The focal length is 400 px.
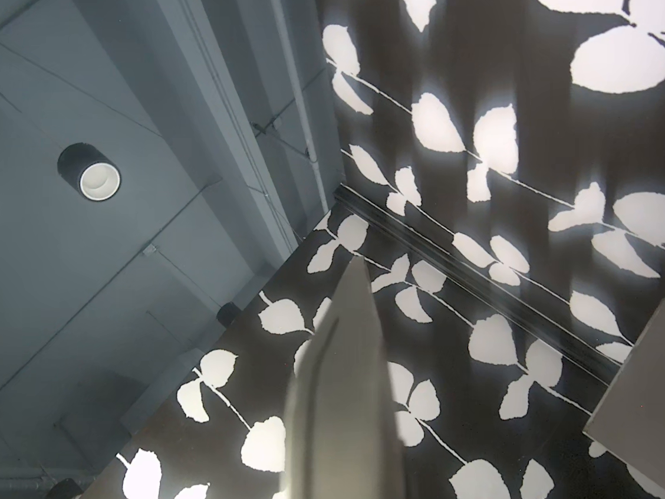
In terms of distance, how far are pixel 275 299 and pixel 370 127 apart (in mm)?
387

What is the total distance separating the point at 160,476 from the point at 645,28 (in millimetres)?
907

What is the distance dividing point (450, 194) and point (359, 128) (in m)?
0.201

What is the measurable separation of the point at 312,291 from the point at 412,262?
22.8 cm

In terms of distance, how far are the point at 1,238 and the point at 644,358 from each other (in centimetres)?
266.6

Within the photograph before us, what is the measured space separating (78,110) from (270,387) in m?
2.014

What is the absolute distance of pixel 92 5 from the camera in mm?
2027

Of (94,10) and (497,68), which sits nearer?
(497,68)

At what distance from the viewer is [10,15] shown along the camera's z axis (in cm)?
181.9

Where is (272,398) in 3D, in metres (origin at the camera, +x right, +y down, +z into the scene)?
(-0.118, 0.277, 0.767)

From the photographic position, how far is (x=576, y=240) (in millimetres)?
546

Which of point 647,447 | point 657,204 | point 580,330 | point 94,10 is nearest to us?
point 647,447

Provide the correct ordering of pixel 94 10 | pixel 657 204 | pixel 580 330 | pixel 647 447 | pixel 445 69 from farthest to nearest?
pixel 94 10, pixel 580 330, pixel 445 69, pixel 657 204, pixel 647 447

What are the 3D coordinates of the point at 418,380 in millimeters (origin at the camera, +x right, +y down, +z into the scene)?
(170, 240, 745)

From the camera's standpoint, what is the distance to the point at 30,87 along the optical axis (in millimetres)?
1976

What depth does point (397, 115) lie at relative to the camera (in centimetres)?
64.3

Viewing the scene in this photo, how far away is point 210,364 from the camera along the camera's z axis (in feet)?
2.672

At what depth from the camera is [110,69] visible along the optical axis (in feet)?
7.200

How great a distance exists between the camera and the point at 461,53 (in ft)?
1.560

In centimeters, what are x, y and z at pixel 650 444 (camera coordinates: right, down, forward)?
(28.5, 16.2, 32.1)

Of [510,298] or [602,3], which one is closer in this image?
[602,3]

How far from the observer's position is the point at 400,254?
2.856 ft

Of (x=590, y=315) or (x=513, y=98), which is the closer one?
(x=513, y=98)
